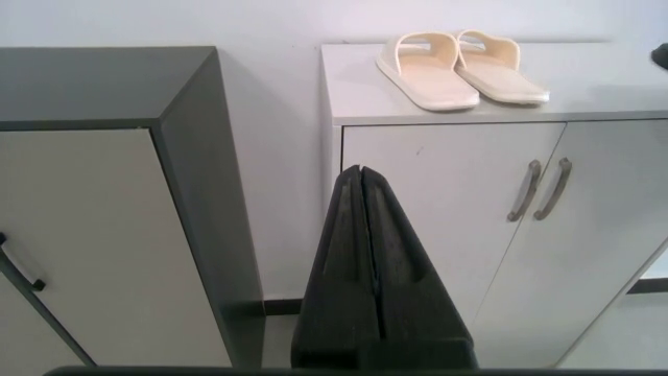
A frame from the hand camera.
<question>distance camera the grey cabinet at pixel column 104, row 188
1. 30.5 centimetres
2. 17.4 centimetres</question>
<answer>1</answer>
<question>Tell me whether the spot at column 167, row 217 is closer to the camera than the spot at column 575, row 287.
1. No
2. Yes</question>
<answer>2</answer>
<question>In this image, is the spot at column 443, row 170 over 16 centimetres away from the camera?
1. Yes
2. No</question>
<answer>1</answer>
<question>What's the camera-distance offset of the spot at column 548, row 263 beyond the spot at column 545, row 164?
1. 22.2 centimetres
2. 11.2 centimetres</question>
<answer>2</answer>
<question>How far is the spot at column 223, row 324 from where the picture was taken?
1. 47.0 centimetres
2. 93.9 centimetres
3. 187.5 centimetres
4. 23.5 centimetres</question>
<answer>1</answer>
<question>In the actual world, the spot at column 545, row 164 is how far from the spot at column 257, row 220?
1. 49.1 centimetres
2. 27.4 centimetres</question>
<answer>1</answer>
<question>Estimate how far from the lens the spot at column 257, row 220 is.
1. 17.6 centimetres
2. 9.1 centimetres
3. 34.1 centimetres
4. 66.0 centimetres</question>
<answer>4</answer>
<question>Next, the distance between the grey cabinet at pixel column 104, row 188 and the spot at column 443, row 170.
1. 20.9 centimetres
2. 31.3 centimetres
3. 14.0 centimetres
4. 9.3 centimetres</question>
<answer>2</answer>
